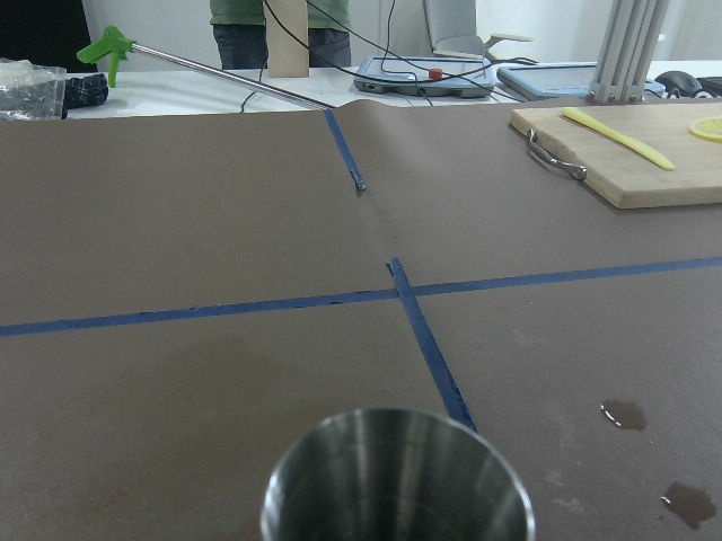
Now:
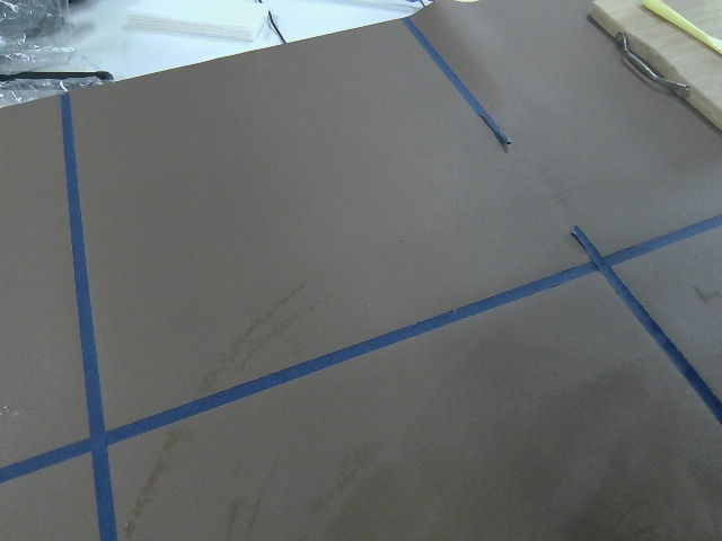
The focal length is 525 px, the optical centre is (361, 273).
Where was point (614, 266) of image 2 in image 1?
[419, 296]
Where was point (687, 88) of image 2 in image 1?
[584, 169]
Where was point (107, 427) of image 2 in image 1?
out of view
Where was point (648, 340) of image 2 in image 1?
[418, 371]
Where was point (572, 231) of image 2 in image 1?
[388, 262]
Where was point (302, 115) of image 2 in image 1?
[178, 154]
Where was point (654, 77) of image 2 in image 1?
[554, 162]
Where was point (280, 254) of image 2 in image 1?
[57, 238]
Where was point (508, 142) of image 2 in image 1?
[363, 189]
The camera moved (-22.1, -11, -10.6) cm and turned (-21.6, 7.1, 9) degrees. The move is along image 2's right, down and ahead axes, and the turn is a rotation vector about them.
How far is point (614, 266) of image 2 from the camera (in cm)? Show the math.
Match in image 1: (419, 296)
Lens distortion: small
With the camera's turn undone = (419, 296) rotated by (21.6, -7.1, -9) degrees = (341, 88)
Parallax in x = 341 - 614 = -273 px
Pixels from centre = 341 - 361 = -20 px
Depth = (focal length * move right - pixels from centre * move ahead) / parallax = (525 * (-22.1) - (-20) * (-10.6)) / (-273) = (-11602.5 - 212) / (-273) = -11814.5 / (-273) = 43.3 cm
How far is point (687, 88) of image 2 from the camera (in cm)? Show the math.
Match in image 1: (584, 169)
Lens distortion: small
With the camera's turn undone = (584, 169) rotated by (21.6, -7.1, -9) degrees = (504, -90)
Parallax in x = 504 - 687 = -183 px
Pixels from centre = 504 - 361 = 143 px
Depth = (focal length * move right - pixels from centre * move ahead) / parallax = (525 * (-22.1) - 143 * (-10.6)) / (-183) = (-11602.5 - (-1515.8)) / (-183) = -10086.7 / (-183) = 55.1 cm
